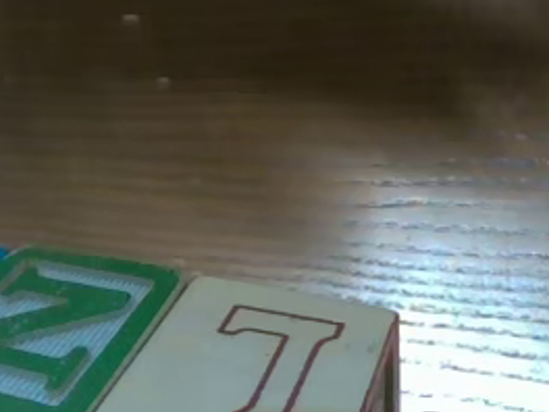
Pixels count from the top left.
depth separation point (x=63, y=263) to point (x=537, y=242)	1.6 in
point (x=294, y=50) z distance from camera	6.4 in
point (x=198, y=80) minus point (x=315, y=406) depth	3.8 in
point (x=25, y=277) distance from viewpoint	4.1 in
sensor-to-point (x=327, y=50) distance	6.3 in
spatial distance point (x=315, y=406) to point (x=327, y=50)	4.0 in
